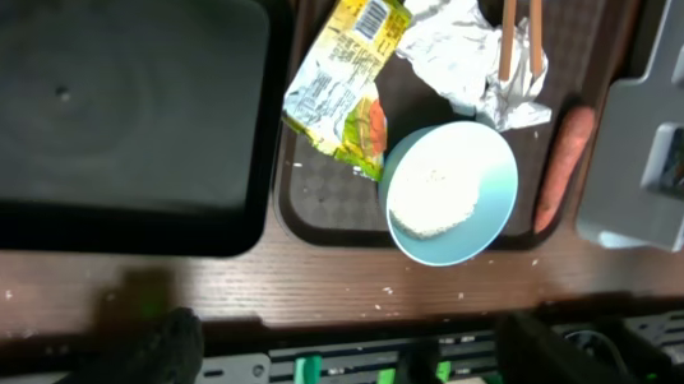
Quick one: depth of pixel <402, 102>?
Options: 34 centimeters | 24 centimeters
34 centimeters
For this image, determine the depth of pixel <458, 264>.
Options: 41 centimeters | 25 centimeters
41 centimeters
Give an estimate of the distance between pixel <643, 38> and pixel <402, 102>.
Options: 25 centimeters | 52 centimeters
25 centimeters
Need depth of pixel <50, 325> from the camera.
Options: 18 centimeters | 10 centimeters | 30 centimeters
30 centimeters
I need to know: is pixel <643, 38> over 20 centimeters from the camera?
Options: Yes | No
Yes
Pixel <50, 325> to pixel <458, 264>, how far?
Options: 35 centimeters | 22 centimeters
35 centimeters
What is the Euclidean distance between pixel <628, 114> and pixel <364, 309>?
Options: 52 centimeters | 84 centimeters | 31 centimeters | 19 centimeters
31 centimeters
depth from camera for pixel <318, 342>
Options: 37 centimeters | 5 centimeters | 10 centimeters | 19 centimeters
37 centimeters
